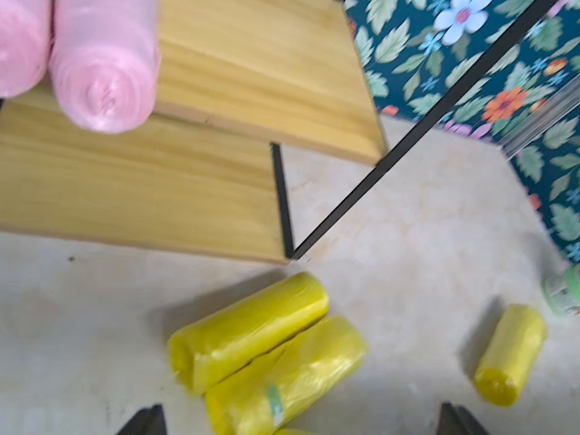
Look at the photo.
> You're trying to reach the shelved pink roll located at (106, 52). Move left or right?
left
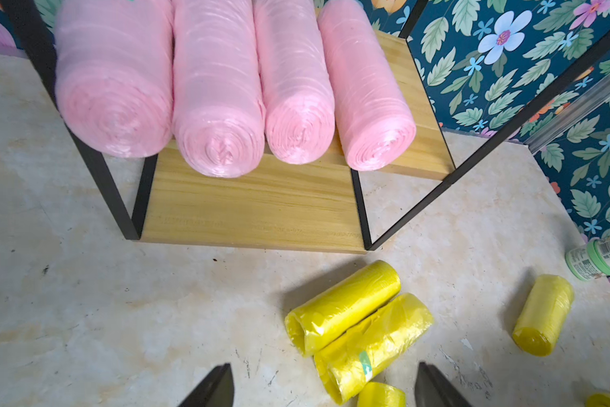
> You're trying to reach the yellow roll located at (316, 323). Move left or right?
left
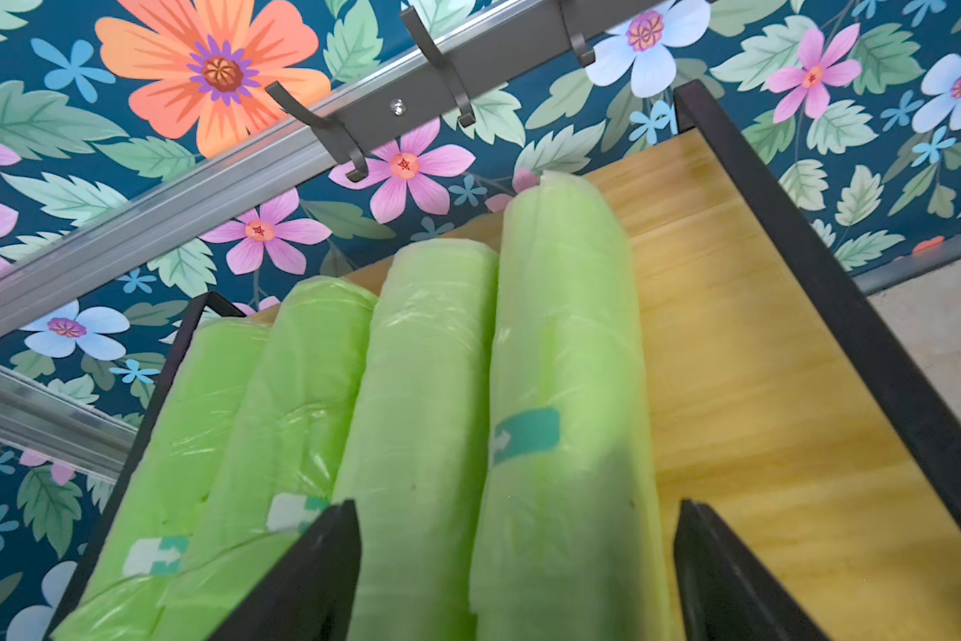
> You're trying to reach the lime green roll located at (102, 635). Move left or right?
left
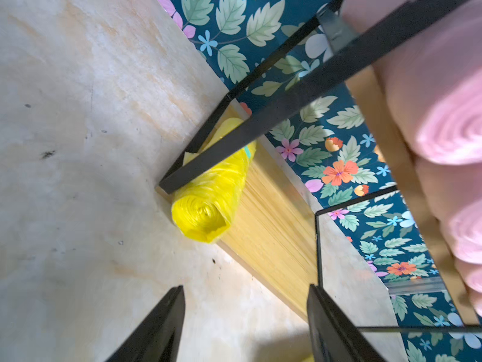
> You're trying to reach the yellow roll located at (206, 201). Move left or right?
left
